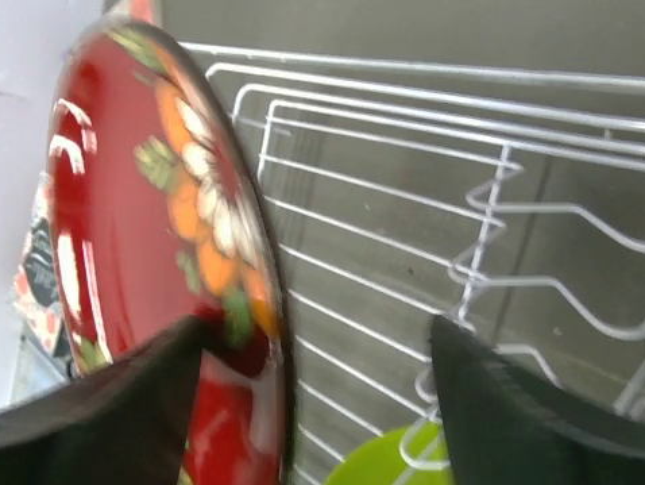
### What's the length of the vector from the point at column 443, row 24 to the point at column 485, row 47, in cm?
Approximately 3.5 centimetres

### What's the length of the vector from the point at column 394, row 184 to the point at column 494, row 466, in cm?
Approximately 27.5 centimetres

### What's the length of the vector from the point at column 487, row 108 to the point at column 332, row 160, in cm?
Approximately 12.0 centimetres

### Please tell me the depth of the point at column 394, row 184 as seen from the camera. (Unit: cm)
Approximately 35.3 centimetres

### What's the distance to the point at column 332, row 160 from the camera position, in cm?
Approximately 38.9 centimetres

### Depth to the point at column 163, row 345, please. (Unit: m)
Approximately 0.115 metres

